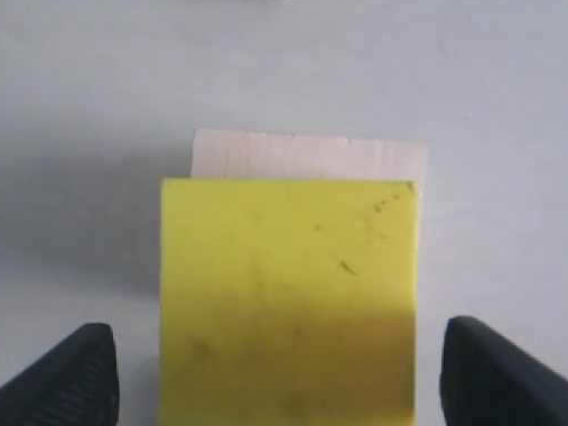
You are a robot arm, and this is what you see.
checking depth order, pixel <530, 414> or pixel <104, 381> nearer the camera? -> pixel <530, 414>
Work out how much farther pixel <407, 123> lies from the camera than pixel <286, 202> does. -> 13.4cm
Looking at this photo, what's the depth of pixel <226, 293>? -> 12.6cm
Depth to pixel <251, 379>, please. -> 12.6cm
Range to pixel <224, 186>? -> 12.5cm
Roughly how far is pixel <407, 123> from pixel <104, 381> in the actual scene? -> 19.1cm
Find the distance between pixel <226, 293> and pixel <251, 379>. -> 2.0cm
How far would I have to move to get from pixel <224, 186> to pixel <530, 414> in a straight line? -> 7.5cm
